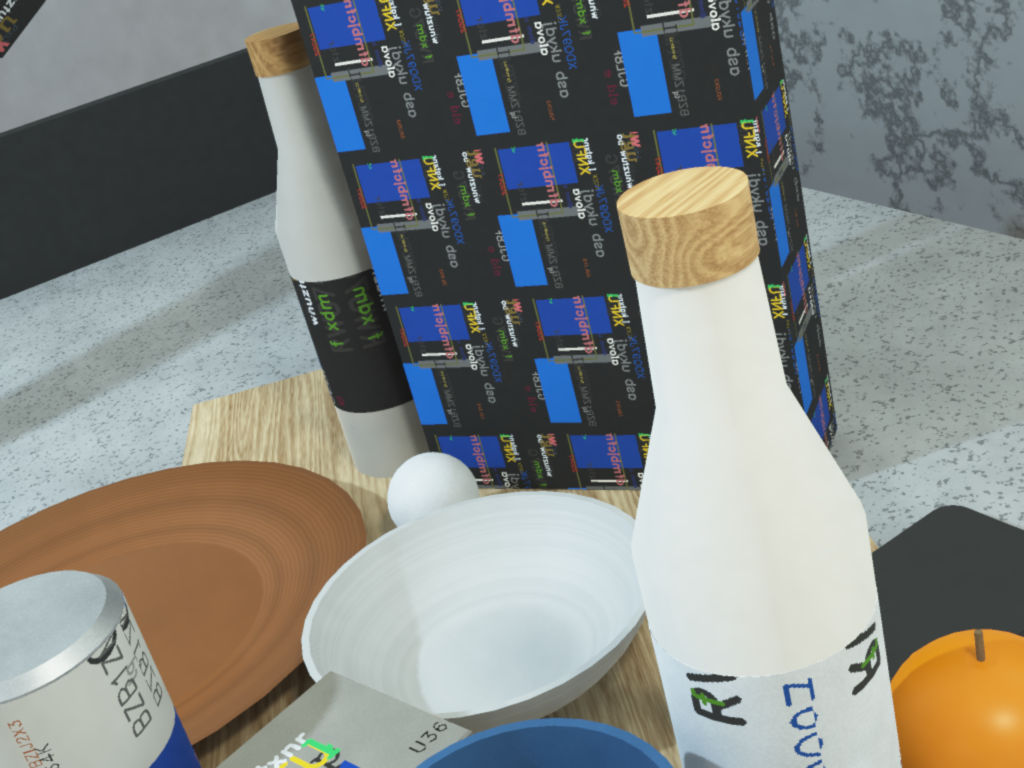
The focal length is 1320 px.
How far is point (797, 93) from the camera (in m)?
1.014
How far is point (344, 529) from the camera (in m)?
0.628
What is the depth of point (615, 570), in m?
0.543
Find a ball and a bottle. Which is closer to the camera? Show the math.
Ball: pixel (429, 486), depth ≈ 60.5 cm
Bottle: pixel (744, 508), depth ≈ 31.1 cm
Depths: 31.1 < 60.5
Answer: bottle
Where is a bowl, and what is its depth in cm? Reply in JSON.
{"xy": [484, 608], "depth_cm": 56.8}
